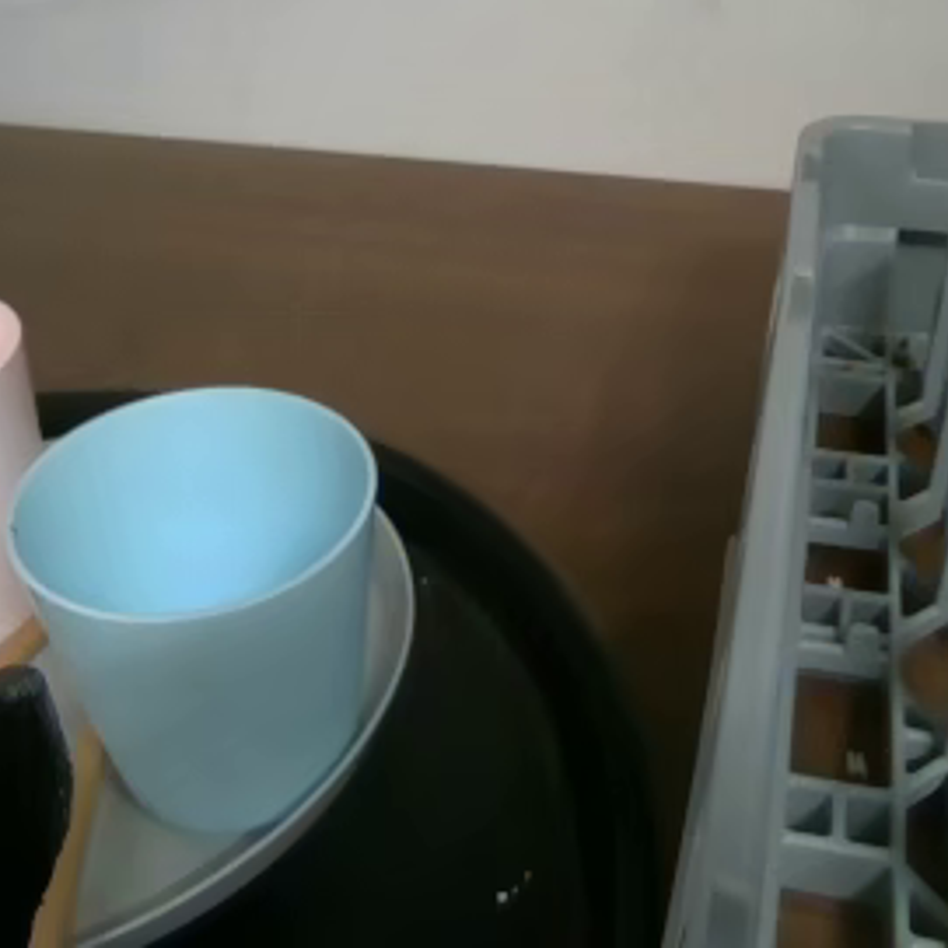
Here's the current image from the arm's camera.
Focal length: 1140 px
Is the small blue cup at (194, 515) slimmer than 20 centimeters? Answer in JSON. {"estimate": true}
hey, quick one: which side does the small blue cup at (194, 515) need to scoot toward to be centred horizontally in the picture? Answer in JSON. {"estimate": "right"}
